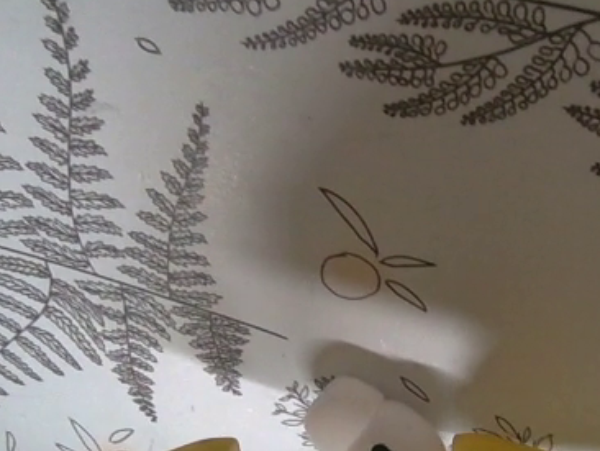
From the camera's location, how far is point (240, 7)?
0.253 ft

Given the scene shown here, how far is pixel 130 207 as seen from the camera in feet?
0.315

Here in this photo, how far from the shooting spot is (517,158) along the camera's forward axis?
7.6 cm

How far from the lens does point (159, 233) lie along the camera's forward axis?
97 mm

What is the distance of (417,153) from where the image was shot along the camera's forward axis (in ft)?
0.259

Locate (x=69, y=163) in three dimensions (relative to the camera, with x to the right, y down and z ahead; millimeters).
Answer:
(-33, -9, 95)

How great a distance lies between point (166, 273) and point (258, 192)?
22 mm

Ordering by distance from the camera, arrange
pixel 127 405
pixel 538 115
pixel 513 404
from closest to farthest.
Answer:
pixel 538 115 → pixel 513 404 → pixel 127 405

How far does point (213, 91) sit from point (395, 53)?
0.024 m

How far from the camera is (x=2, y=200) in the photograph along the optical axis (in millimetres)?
103

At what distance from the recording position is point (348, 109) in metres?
0.079

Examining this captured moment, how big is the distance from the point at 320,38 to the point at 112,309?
58 mm

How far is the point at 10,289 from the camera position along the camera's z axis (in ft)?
0.367

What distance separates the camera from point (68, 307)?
0.110 meters

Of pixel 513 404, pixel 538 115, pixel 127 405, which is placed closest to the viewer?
pixel 538 115

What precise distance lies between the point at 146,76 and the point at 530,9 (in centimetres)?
4.8

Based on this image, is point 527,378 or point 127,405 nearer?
point 527,378

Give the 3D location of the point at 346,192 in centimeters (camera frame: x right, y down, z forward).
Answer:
(0.6, -0.4, 8.5)

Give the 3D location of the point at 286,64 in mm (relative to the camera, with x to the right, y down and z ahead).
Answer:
(-2, -20, 79)

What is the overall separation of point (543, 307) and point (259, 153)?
1.70 inches

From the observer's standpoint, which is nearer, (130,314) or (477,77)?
(477,77)

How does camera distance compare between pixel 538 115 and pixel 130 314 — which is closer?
pixel 538 115

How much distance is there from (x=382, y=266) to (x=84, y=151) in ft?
0.150
